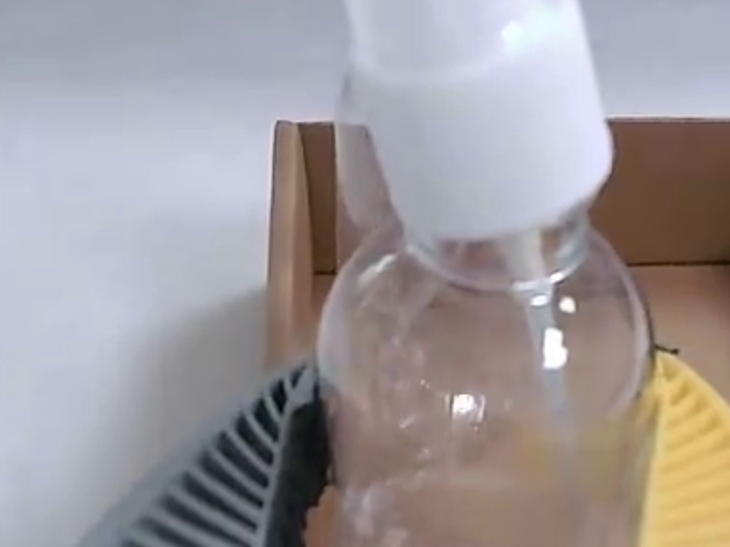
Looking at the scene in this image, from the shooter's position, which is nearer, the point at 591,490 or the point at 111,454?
the point at 591,490

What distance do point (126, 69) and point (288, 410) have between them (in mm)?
263

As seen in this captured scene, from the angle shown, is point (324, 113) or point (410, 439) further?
point (324, 113)

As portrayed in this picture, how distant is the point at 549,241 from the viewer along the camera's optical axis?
3.74 inches

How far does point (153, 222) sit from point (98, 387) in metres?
0.07

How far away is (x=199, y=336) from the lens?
0.843ft

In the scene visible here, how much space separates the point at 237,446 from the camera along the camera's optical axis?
11.0cm

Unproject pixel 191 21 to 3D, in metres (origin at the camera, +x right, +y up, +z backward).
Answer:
(-0.074, 0.107, -0.371)

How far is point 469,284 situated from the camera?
0.320 feet

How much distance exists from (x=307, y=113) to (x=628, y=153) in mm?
133

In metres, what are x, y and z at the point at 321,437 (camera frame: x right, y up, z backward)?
(-0.006, -0.023, -0.124)

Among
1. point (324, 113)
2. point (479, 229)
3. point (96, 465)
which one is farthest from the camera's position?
point (324, 113)

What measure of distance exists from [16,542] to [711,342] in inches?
7.51

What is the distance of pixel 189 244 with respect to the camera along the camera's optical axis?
0.925 ft

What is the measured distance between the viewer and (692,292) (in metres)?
0.26

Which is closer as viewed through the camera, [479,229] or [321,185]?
[479,229]

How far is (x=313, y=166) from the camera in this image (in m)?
0.22

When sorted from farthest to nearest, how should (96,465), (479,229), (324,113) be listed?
(324,113) → (96,465) → (479,229)

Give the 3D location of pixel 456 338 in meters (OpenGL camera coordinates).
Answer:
(0.011, -0.008, -0.099)

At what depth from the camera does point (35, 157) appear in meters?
0.31

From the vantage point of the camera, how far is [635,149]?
24.2 cm

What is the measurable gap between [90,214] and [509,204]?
0.738ft
